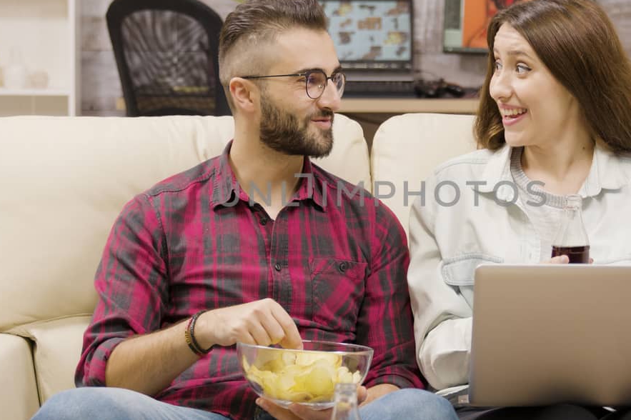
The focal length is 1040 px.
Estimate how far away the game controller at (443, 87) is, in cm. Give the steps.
Edges: (413, 88), (465, 88)
Physical size ≈ 20.9 cm
Apparent size = 465 − 413 = 52 px
Distance from the camera = focal length × physical size / apparent size = 1040 × 20.9 / 52 = 418.0 cm
